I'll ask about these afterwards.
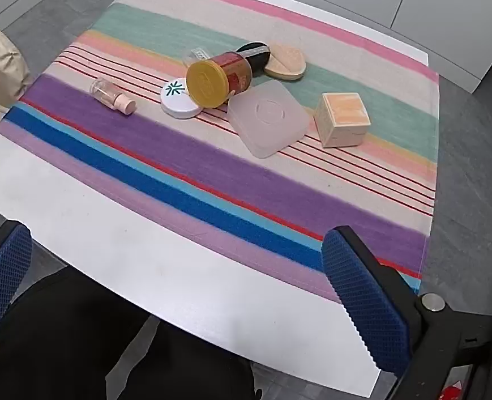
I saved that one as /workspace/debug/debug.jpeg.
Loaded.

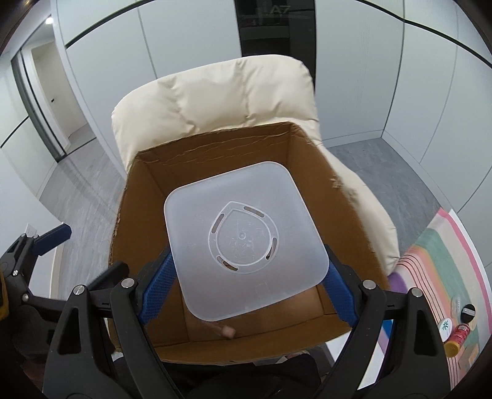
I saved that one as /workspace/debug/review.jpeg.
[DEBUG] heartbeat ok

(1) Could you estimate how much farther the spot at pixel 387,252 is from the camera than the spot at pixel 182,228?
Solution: 6.0 inches
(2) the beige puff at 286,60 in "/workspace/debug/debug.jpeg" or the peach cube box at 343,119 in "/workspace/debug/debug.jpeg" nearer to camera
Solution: The peach cube box
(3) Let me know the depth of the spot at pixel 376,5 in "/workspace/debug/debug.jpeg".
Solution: 42.5 inches
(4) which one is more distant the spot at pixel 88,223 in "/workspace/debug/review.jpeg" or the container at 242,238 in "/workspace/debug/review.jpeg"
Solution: The spot at pixel 88,223 in "/workspace/debug/review.jpeg"
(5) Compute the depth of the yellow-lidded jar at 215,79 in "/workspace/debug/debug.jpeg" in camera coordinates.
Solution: 14.4 inches
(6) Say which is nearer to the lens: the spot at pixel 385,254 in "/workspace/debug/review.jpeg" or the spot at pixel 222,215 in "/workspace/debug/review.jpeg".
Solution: The spot at pixel 222,215 in "/workspace/debug/review.jpeg"
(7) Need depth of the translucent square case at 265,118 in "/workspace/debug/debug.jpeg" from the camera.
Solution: 15.7 inches
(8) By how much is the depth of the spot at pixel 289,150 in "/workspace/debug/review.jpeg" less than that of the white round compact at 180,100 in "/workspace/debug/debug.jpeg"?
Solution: 2.5 inches
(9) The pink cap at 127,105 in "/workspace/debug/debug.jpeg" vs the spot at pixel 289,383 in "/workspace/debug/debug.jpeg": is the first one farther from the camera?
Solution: No
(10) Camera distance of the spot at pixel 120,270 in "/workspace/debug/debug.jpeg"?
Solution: 13.0 inches
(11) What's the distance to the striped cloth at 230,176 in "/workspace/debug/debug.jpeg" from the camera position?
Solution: 15.2 inches
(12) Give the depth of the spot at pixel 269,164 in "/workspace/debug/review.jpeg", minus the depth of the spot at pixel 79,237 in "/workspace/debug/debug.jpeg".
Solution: -8.7 inches
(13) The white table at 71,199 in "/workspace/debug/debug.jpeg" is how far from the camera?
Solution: 13.8 inches
